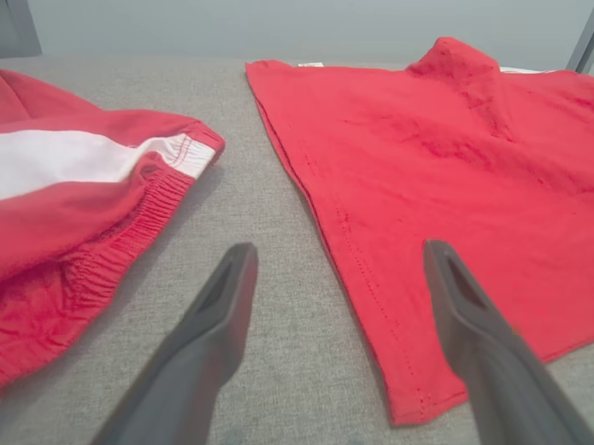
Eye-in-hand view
more distant: point (173, 51) or point (465, 239):
point (173, 51)
point (214, 61) vs point (563, 322) farther:
point (214, 61)
farther one between point (544, 161) and point (55, 363):
point (544, 161)
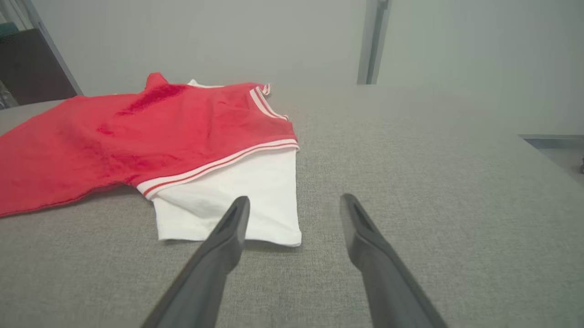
more distant: point (491, 36) or point (308, 262):
point (491, 36)
point (227, 32) vs point (493, 251) farther:
point (227, 32)
farther one between point (157, 123) and point (432, 169):
point (157, 123)
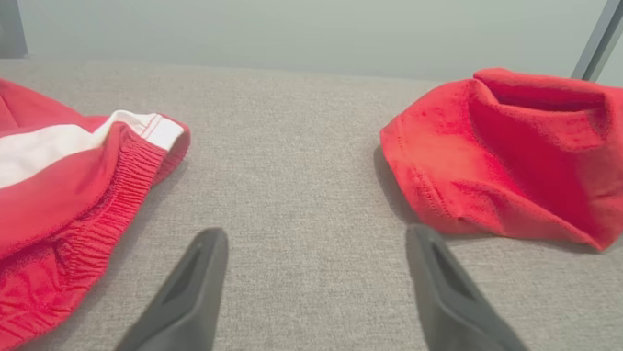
more distant: point (202, 282) or point (287, 87):
point (287, 87)
point (274, 258) vs point (309, 55) farther:
point (309, 55)
farther one between point (51, 336) and point (260, 140):
point (260, 140)
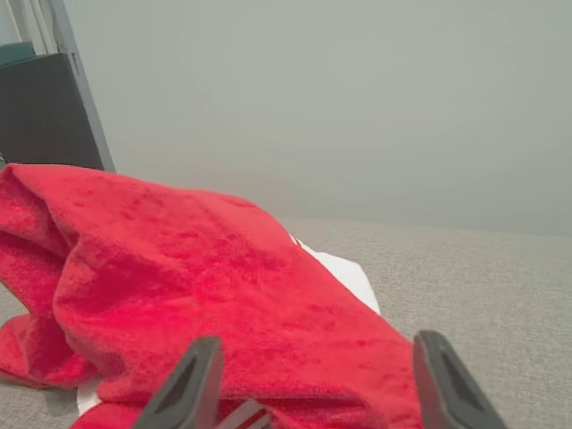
more distant: point (169, 351) or point (367, 135):
point (367, 135)
point (257, 315) vs point (415, 241) farther:
point (415, 241)
farther one between point (503, 209) and point (571, 64):
point (503, 209)
